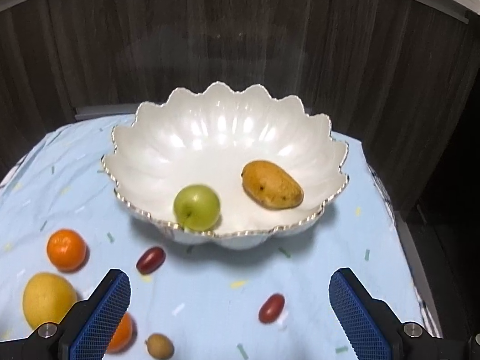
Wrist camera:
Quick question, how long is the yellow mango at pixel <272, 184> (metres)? Roughly 0.074 metres
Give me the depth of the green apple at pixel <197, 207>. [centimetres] Roughly 27.4 centimetres
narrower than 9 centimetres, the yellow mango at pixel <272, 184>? Yep
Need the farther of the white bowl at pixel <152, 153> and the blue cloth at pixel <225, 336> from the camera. The white bowl
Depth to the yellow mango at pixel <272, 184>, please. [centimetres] Roughly 30.5 centimetres
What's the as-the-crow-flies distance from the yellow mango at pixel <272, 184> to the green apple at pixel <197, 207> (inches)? Roughly 3.4 inches
